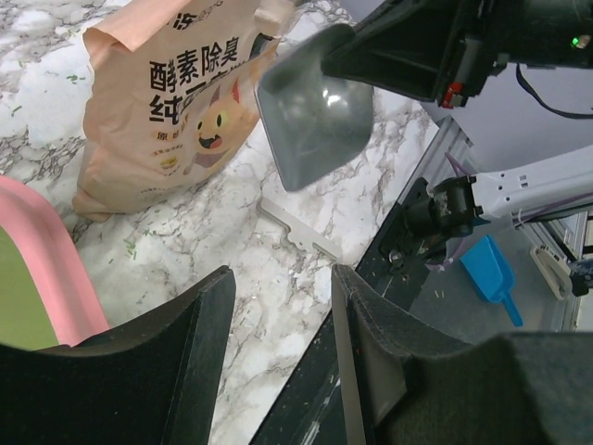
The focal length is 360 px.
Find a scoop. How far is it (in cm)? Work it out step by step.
Position in the image: (485, 263)
Edge pixels: (475, 244), (519, 327)
Size in the image = √((519 - 475)² + (327 - 244)²) = 94 px
Real size ≈ 19.2 cm
Distance from the camera = focal length × real size / size in the image = 360 × 19.2 / 94 = 73.5 cm
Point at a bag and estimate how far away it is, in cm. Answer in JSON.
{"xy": [178, 65], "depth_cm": 26.0}
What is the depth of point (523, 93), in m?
0.69
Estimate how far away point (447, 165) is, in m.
0.76
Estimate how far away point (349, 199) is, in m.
0.60
